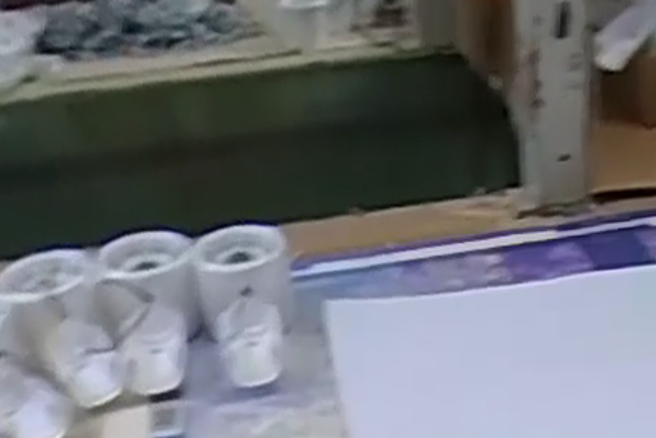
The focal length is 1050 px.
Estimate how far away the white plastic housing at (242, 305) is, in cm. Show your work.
Edge pixels: (236, 224), (263, 386)
True span ≈ 10.2 cm
Span in the image = √((263 − 236)² + (386 − 224)²) = 164 px
Distance from the camera = focal length × true span ÷ span in the image = 1050 × 10.2 ÷ 164 = 65.3 cm
